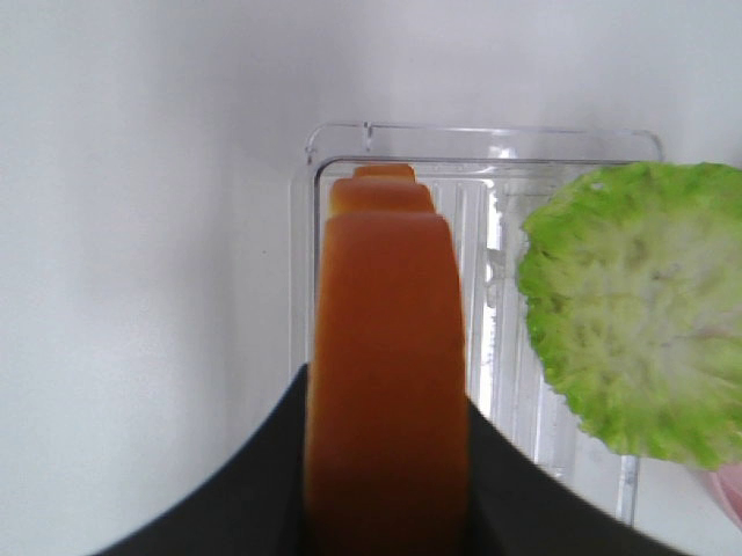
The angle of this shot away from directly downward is 19°.
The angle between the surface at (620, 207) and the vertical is 31°.
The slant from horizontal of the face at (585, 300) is 63°.
